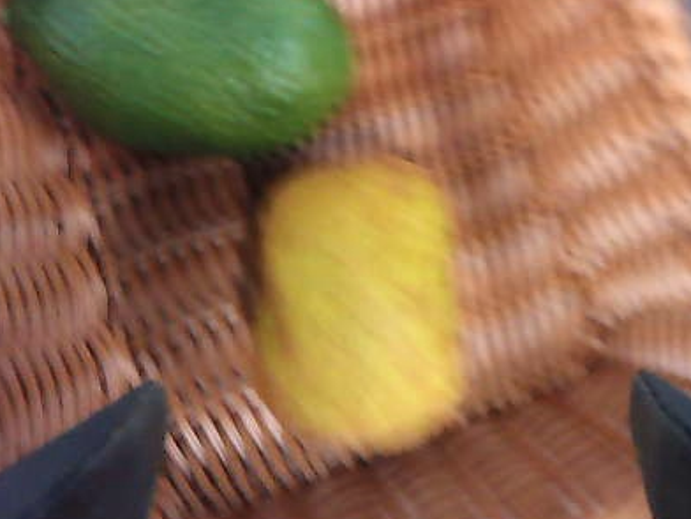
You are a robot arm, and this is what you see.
### What translation of the gripper, in its own frame, lands the fingertips on the green oval fruit located at (x=180, y=36), in cm?
left 5.2, up 4.3, forward 8.2

### How much lateral travel brings the tool tip in line with the yellow-brown oval fruit located at (x=356, y=302), in cm?
left 1.1

### In gripper-forward terms, how far away is the yellow-brown oval fruit located at (x=356, y=302) from the tips, in cm?
6.0

